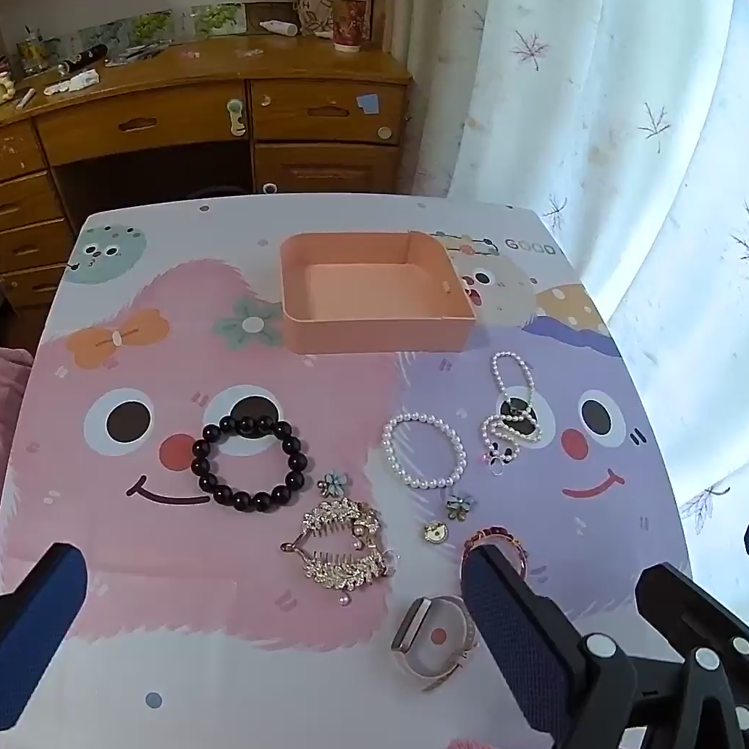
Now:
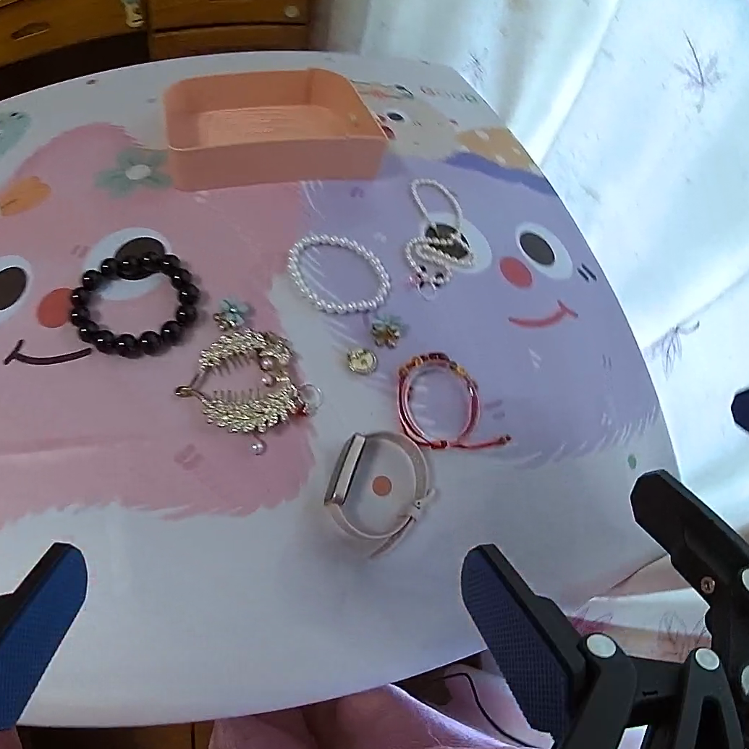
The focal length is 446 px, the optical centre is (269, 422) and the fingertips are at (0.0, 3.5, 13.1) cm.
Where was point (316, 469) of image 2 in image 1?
[387, 619]
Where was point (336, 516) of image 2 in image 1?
[399, 660]
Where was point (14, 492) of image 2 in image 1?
[129, 606]
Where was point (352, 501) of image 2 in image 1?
[414, 649]
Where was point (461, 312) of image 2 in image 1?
[523, 486]
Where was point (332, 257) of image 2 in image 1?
[420, 434]
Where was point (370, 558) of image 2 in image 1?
[422, 693]
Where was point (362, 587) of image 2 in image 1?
[413, 716]
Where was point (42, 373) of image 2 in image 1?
[162, 511]
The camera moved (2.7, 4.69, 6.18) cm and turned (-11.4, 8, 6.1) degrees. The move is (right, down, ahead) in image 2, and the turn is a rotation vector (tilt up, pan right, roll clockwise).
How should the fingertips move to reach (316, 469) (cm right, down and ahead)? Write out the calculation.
Same point in image 1: (387, 619)
Lens distortion: too large to triangulate
Depth by eye ≈ 26.6 cm
Right of the camera = (x - centre x) · depth / focal length = (316 - 269) · 26.6 / 446 = 2.8 cm
Down from the camera = (y - centre y) · depth / focal length = (469 - 422) · 26.6 / 446 = 2.8 cm
Offset = (right, down, depth) - fingertips = (2.8, 2.8, 26.6) - (0.0, 3.5, 13.1) = (2.8, -0.7, 13.5) cm
Between the fingers? no
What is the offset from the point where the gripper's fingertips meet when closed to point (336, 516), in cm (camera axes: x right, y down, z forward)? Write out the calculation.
Same point in image 1: (399, 660)
Lens distortion: too large to triangulate
Depth by eye ≈ 25.5 cm
Right of the camera = (x - centre x) · depth / focal length = (336 - 269) · 25.5 / 446 = 3.8 cm
Down from the camera = (y - centre y) · depth / focal length = (516 - 422) · 25.5 / 446 = 5.4 cm
Offset = (right, down, depth) - fingertips = (3.8, 5.4, 25.5) - (0.0, 3.5, 13.1) = (3.8, 1.9, 12.4) cm
Between the fingers? no
